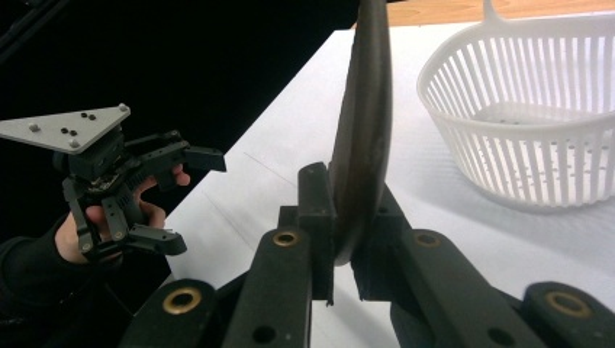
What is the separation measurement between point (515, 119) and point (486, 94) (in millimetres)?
33

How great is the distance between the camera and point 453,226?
0.257 m

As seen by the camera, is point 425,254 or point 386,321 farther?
point 386,321

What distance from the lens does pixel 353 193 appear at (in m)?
0.069

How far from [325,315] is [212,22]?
3.496 ft

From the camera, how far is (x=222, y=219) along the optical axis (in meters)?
0.454

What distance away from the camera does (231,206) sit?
1.513 feet

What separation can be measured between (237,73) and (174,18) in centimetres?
26.4

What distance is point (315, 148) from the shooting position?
42.8 cm

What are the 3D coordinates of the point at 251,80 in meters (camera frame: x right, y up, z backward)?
(-0.211, 0.356, -1.204)

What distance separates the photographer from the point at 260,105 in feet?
4.120

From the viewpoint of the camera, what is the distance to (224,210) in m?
0.464

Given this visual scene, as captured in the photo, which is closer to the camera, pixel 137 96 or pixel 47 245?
pixel 47 245

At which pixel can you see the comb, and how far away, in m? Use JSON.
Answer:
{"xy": [363, 131], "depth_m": 0.064}

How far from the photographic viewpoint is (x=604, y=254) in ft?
0.635

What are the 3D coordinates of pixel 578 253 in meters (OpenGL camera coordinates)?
(0.174, -0.051, -0.201)

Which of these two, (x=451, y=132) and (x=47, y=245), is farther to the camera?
(x=47, y=245)

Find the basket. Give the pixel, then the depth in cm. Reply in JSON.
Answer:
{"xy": [538, 131], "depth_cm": 16.6}

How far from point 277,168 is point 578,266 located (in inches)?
13.25
